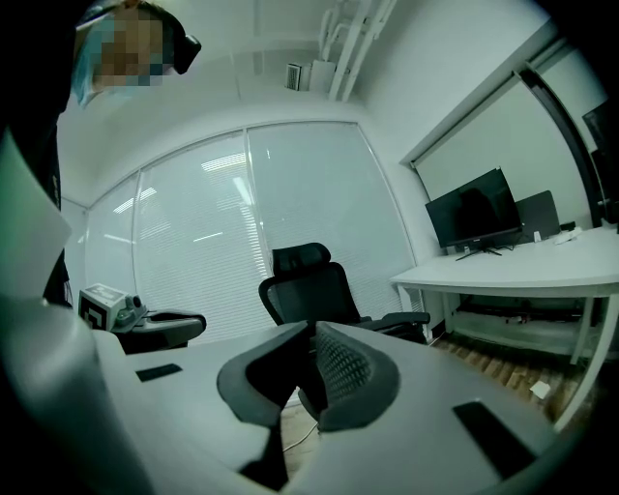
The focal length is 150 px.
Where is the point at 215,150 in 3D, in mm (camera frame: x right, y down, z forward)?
(-882, -909, 1052)

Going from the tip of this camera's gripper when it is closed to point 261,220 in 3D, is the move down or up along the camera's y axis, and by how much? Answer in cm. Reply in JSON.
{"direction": "up", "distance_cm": 25.8}

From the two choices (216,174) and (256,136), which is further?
(256,136)

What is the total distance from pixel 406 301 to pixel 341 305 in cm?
58.0

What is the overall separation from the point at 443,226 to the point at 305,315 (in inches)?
47.24

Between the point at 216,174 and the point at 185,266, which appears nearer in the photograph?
the point at 185,266

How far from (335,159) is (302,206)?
59.8cm

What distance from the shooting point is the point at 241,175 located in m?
1.053

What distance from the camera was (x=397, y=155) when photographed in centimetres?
132.1

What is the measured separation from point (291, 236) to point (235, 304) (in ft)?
2.021

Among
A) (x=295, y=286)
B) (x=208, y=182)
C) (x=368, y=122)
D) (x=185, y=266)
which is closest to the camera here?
(x=295, y=286)

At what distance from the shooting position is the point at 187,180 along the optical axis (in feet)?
3.183

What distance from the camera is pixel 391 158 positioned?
133.7 centimetres

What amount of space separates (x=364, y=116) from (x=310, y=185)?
4.480ft

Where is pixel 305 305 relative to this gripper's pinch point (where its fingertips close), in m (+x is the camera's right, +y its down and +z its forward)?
(-0.025, 0.245, 0.628)

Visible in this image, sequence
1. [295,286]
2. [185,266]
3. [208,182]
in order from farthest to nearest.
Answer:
1. [208,182]
2. [185,266]
3. [295,286]

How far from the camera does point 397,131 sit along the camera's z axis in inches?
47.00

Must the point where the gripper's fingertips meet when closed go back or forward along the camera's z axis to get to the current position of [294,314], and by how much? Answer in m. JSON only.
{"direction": "forward", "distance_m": 0.575}

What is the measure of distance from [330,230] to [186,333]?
103.3 centimetres

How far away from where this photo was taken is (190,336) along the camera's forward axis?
15.1cm

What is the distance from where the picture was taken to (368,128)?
137.8 cm

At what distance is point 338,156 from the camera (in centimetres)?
123.3

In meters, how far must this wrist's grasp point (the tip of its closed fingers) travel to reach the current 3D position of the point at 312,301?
0.706

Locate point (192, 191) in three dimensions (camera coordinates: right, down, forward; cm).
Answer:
(-97.2, -47.1, 96.6)

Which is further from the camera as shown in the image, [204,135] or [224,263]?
[204,135]

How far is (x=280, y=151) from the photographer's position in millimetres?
1146

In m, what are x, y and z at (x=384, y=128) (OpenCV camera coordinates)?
(0.876, -1.449, 1.346)
